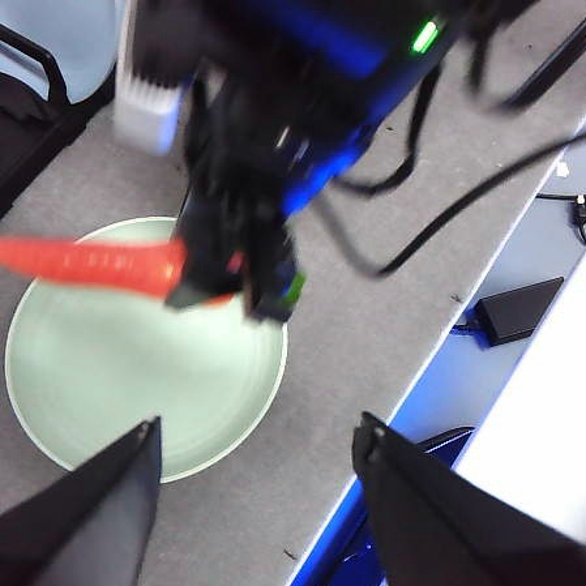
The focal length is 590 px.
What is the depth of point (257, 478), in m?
0.405
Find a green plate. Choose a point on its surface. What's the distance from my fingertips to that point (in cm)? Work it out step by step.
Where the fingertips would meet: at (259, 433), depth: about 13.3 cm
Green plate: at (98, 359), depth: about 43.6 cm
Ahead = object depth - fingertip depth = 43.6 - 13.3 = 30.3 cm
Right of the fingertips: about -11.9 cm
Down from the fingertips: about 0.7 cm
Distance = sqrt(ahead^2 + right^2 + down^2) = sqrt(30.3^2 + (-11.9)^2 + 0.7^2) = 32.6 cm
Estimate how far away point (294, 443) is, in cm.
41.2
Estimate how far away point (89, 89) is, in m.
0.488
